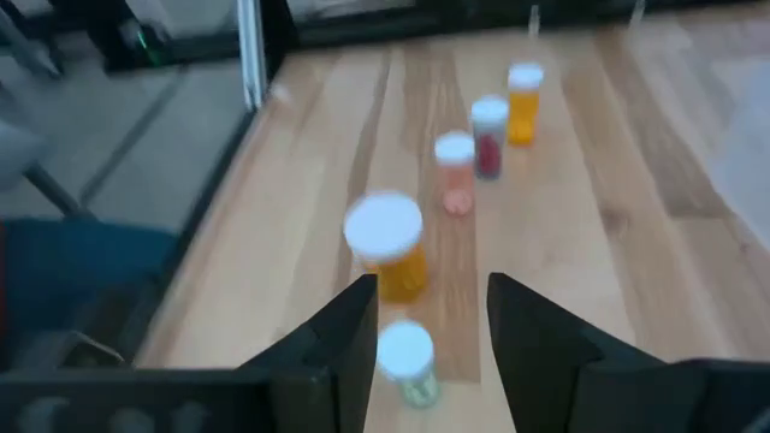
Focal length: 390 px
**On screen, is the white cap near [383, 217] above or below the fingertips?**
above

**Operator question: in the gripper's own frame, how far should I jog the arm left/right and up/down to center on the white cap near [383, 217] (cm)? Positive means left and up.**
[1.3, -2.2]

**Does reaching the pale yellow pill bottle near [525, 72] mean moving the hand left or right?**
right

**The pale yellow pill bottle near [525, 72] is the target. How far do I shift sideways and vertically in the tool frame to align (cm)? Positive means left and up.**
[-9.5, 5.6]

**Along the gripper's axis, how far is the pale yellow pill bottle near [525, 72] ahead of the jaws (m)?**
0.222

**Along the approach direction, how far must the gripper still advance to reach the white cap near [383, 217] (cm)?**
11.5

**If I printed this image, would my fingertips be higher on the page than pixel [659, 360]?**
yes

